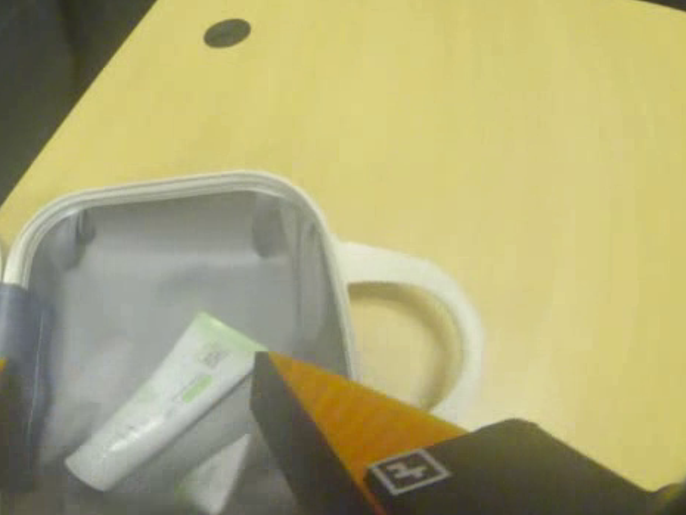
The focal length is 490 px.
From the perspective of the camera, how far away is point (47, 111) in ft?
2.703

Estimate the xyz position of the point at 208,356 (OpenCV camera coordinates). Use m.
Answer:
(-0.081, 0.074, 0.296)

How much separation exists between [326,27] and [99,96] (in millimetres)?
281

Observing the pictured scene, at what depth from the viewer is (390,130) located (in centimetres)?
39.6

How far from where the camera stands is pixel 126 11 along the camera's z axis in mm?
783

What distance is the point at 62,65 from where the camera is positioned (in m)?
0.824

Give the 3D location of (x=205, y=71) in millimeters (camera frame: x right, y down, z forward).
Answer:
(-138, -226, 457)

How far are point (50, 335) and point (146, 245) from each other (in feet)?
0.347

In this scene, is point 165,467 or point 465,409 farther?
point 465,409

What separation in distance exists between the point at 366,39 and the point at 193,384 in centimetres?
40.4

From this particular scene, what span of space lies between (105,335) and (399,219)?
9.19 inches

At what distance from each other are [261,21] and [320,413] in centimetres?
51.9

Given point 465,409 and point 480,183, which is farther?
point 480,183

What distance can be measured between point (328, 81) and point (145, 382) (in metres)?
0.340

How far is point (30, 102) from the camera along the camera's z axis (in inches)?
30.04

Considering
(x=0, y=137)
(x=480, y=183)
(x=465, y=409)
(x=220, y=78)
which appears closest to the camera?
(x=465, y=409)

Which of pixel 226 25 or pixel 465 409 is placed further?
pixel 226 25

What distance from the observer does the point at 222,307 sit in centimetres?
31.8

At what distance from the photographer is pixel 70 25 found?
803mm

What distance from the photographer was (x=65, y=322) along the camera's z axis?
30.2 centimetres

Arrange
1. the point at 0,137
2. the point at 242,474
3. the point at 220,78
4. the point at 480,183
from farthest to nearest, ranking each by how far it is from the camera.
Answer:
the point at 0,137 > the point at 220,78 > the point at 480,183 > the point at 242,474

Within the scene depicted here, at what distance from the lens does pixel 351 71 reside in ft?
1.421

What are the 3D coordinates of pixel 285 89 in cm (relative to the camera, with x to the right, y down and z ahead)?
(-4.9, -18.2, 43.2)
